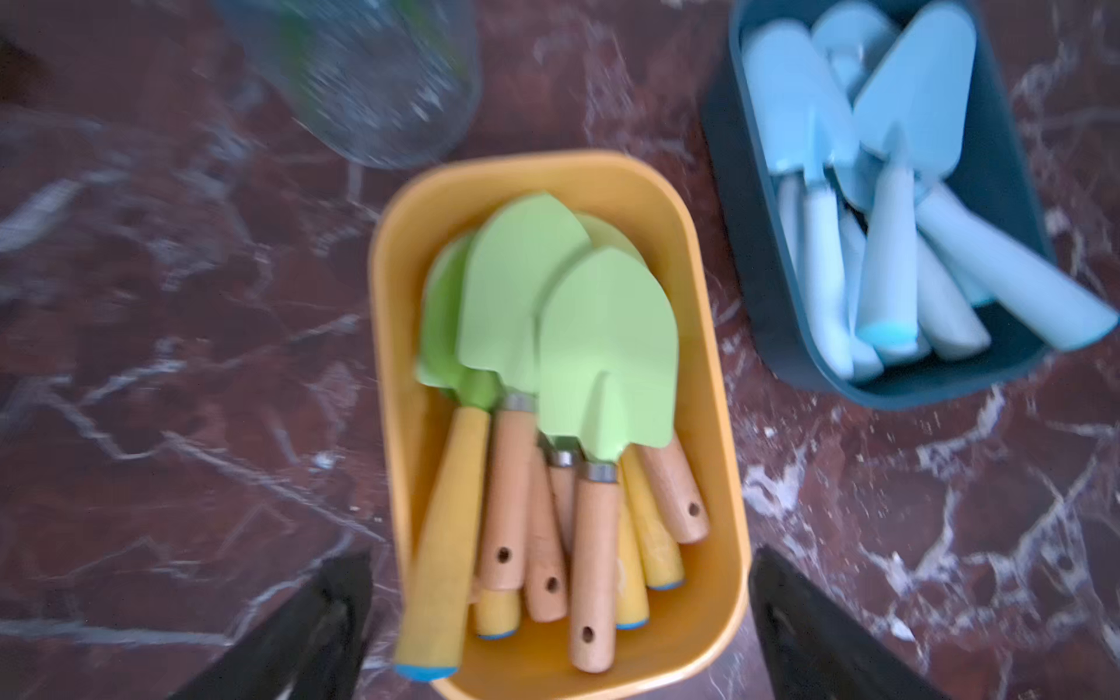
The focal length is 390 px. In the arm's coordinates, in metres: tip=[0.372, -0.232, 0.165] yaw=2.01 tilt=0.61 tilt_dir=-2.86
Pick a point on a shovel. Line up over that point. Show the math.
Shovel: at (608, 324)
Where the gripper would land: (535, 480)
Error right in the picture ≈ 0.039 m
Error up in the picture ≈ 0.076 m
Picture right, in the arm's axes = (cos(yaw), sin(yaw)) = (cos(2.01), sin(2.01)) = (-0.425, 0.905)
Picture up, in the arm's axes = (-sin(yaw), cos(yaw)) = (-0.905, -0.425)
Move = error right × picture right + error up × picture up = 0.039 × (-0.425, 0.905) + 0.076 × (-0.905, -0.425) = (-0.085, 0.003) m
New position = tip + move = (0.372, -0.232) + (-0.085, 0.003) = (0.287, -0.229) m
Length of the move = √((-0.085)² + 0.003²) = 0.085 m
Lined up already (within 0.02 m)? 0.085 ≥ 0.02, so no
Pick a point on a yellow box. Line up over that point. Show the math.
Yellow box: at (608, 185)
Where the gripper would land: (535, 480)
Error right in the picture ≈ 0.040 m
Error up in the picture ≈ 0.148 m
Picture right, in the arm's axes = (cos(yaw), sin(yaw)) = (cos(2.01), sin(2.01)) = (-0.425, 0.905)
Picture up, in the arm's axes = (-sin(yaw), cos(yaw)) = (-0.905, -0.425)
Move = error right × picture right + error up × picture up = 0.040 × (-0.425, 0.905) + 0.148 × (-0.905, -0.425) = (-0.151, -0.027) m
New position = tip + move = (0.372, -0.232) + (-0.151, -0.027) = (0.221, -0.259) m
Length of the move = √((-0.151)² + (-0.027)²) = 0.153 m
Lined up already (within 0.02 m)? 0.153 ≥ 0.02, so no
